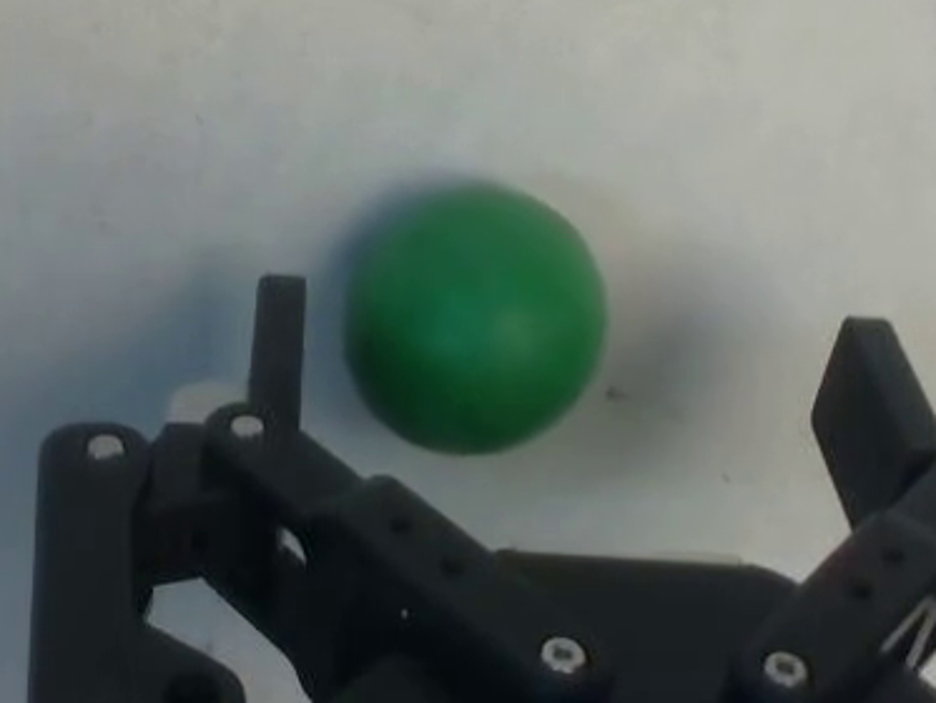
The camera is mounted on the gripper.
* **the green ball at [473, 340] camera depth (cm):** 23.1
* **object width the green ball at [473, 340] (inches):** 1.6
